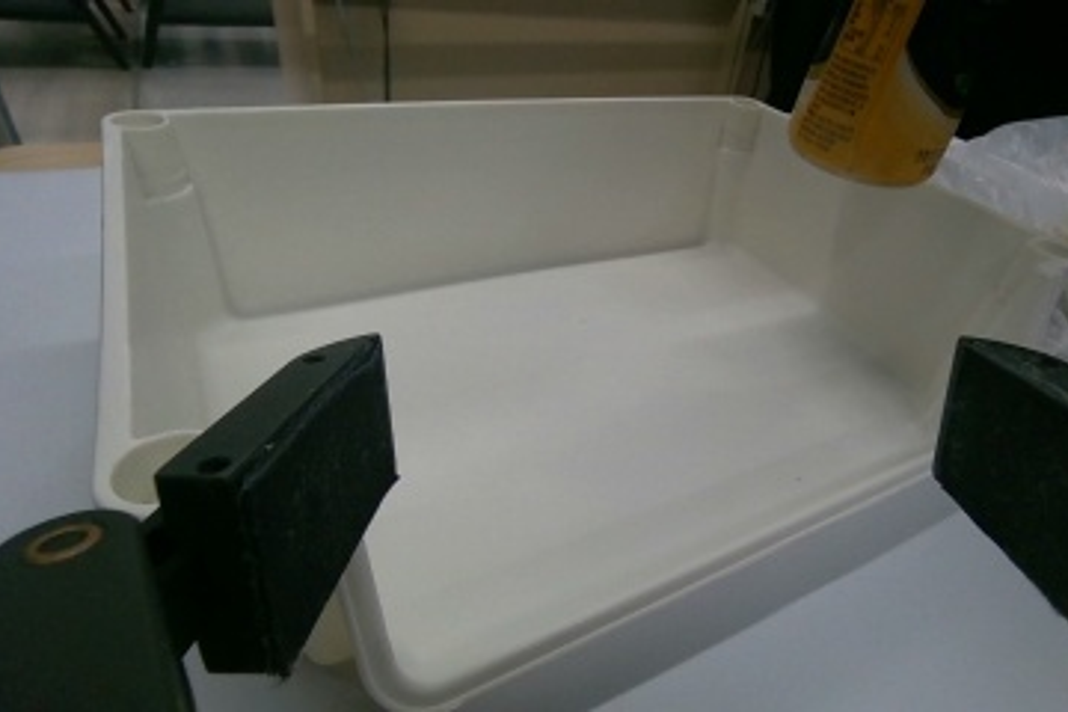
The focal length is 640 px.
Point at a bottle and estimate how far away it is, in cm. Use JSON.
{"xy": [876, 117], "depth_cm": 23.0}
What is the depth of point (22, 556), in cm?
5.7
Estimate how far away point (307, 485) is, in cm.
7.4
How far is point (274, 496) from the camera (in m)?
0.067
